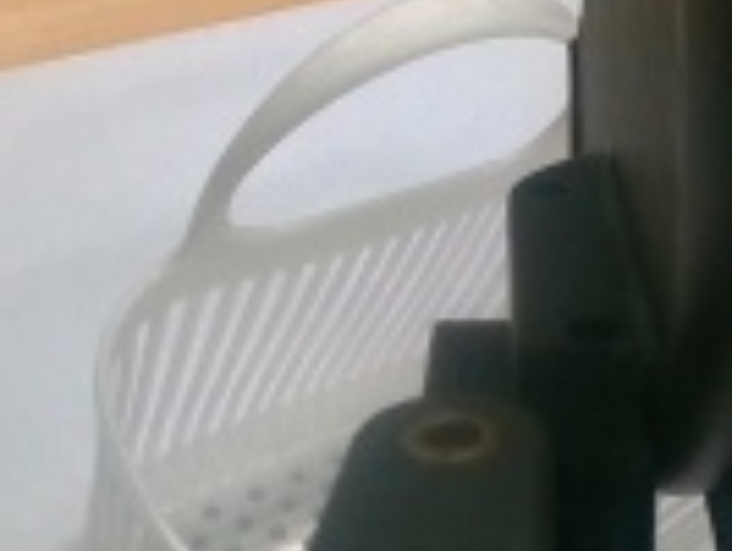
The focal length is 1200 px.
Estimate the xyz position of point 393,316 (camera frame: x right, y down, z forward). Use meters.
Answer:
(0.007, 0.010, 0.286)

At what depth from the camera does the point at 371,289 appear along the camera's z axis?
26.5 centimetres

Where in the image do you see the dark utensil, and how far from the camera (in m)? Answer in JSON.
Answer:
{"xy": [707, 74], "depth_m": 0.075}

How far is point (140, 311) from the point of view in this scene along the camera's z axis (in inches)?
8.48

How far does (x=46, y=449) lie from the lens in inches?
11.48

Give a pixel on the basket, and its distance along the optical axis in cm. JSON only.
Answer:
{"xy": [244, 377], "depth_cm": 27.4}

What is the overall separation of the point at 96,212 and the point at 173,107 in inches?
1.76

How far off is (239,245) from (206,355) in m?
0.04

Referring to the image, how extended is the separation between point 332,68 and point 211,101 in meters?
0.18

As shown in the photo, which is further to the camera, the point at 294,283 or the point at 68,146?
the point at 68,146

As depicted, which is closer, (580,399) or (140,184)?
(580,399)

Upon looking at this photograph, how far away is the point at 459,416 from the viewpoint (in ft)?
0.28

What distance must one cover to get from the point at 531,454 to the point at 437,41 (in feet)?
0.42

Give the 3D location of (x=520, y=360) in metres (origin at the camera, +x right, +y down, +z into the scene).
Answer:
(0.012, 0.007, 0.090)

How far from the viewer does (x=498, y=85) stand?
1.329ft

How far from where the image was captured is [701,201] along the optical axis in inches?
3.03

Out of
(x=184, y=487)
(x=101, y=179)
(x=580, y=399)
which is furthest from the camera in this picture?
(x=101, y=179)

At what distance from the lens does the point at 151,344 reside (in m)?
0.23

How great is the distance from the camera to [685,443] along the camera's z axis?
84mm
